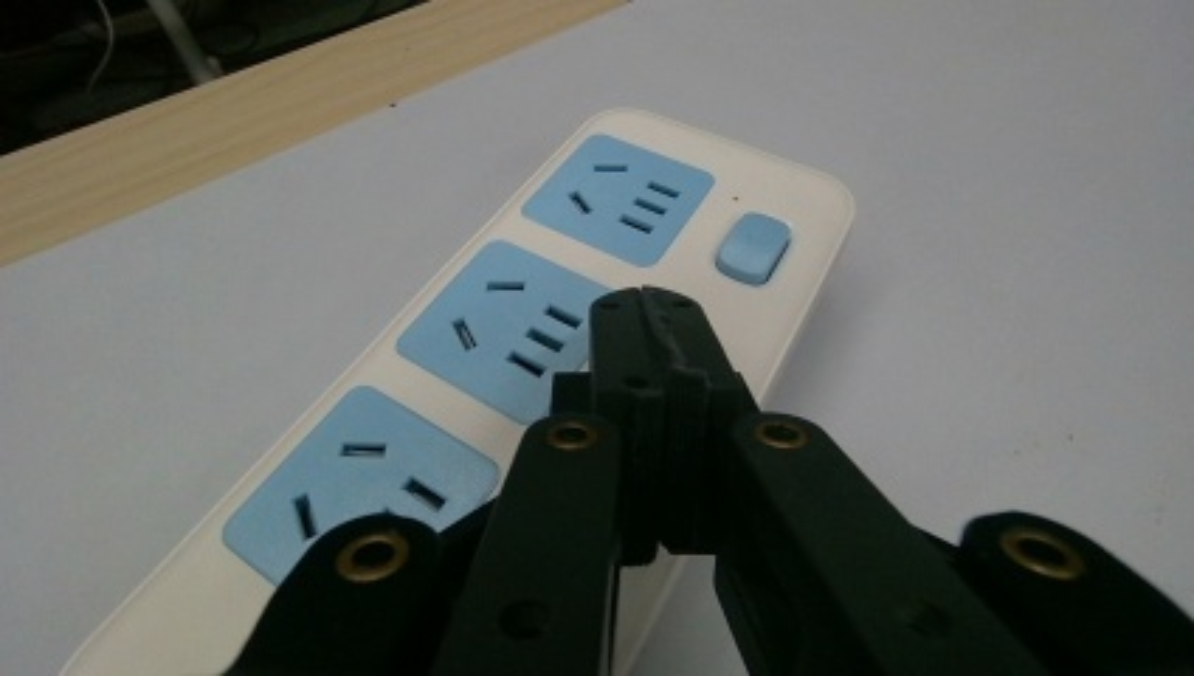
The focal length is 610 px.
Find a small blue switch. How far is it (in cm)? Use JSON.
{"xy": [753, 246], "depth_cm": 13.0}
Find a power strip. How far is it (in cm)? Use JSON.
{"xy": [789, 283], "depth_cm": 12.7}
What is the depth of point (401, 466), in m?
0.105
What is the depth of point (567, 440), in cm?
7.3
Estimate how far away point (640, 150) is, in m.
0.150
